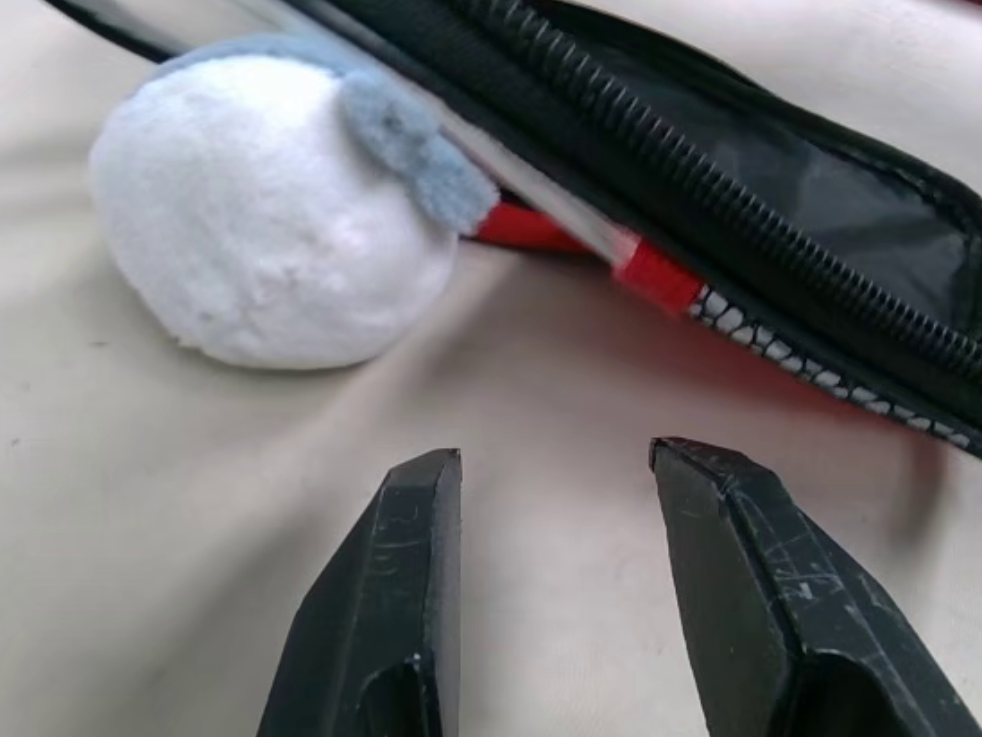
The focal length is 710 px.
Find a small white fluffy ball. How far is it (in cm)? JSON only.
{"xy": [275, 214], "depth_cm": 12.4}
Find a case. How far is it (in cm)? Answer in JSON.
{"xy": [723, 221], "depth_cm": 9.9}
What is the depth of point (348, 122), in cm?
12.4
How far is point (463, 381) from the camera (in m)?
0.167
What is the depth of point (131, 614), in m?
0.129
